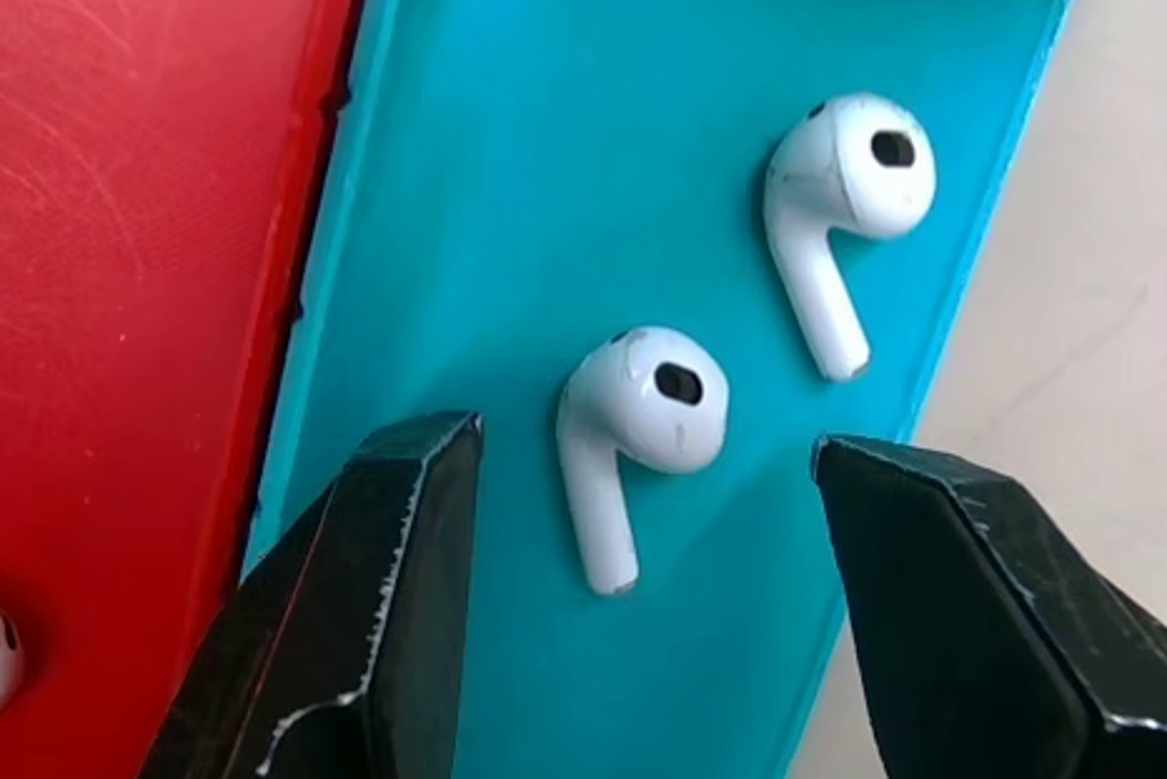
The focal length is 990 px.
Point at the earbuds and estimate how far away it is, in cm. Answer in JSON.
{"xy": [637, 427], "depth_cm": 9.8}
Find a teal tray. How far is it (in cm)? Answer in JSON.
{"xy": [612, 98], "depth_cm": 10.0}
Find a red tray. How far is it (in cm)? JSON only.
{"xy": [38, 174], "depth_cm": 9.1}
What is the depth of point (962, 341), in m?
0.114
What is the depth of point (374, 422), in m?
0.101
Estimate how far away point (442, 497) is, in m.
0.089
